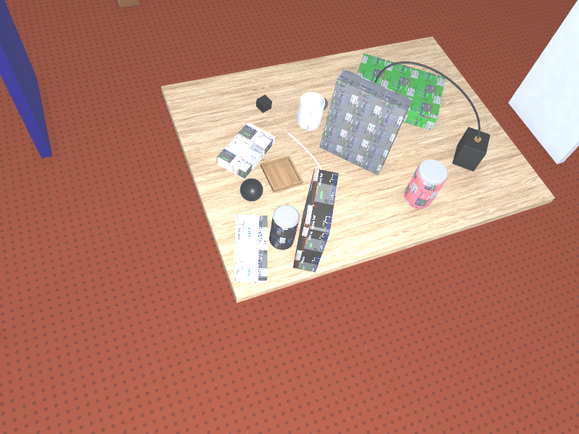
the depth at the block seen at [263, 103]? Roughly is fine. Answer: about 5ft
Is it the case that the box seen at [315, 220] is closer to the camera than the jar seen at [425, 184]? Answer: yes
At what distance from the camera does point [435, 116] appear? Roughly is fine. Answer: about 5ft
